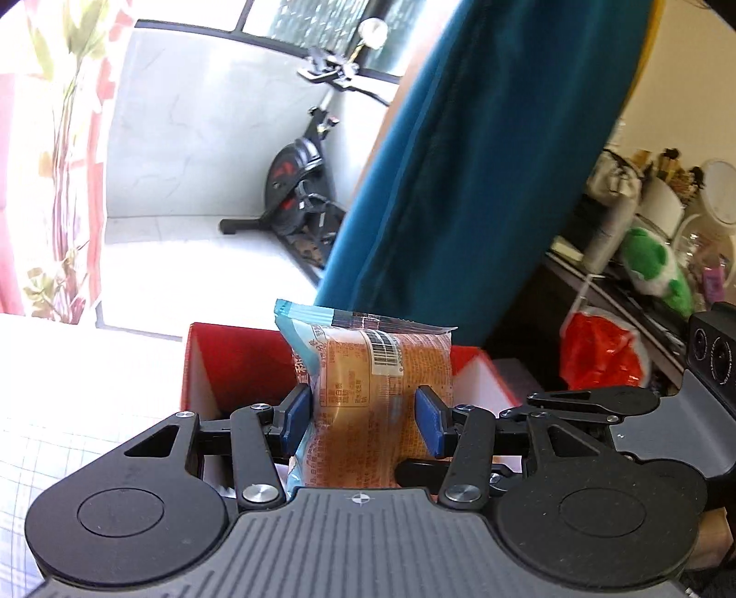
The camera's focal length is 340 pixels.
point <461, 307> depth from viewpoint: 52 cm.
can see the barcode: Yes.
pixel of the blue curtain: <474, 175>
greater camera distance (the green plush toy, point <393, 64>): Point <393, 64>.
